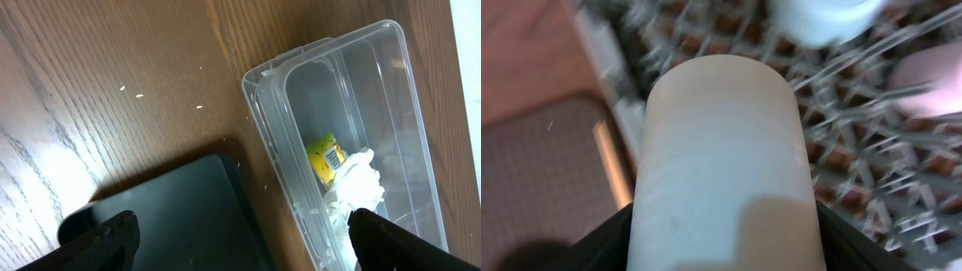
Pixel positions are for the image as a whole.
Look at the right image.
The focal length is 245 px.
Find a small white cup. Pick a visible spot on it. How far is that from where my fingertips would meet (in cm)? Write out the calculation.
Where the fingertips would meet: at (718, 224), depth ≈ 9.5 cm
Small white cup: at (721, 166), depth ≈ 7.1 cm
Forward = object depth - fingertip depth = 7.1 - 9.5 = -2.4 cm
Right of the fingertips ≈ 0.1 cm
Down from the fingertips ≈ -2.6 cm
Total distance = √(forward² + right² + down²) = √((-2.4)² + 0.1² + (-2.6)²) = 3.5 cm
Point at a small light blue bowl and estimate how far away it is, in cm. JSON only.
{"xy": [823, 16], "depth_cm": 22.2}
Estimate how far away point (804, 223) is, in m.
0.073
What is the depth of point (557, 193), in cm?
34.4
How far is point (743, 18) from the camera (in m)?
0.306
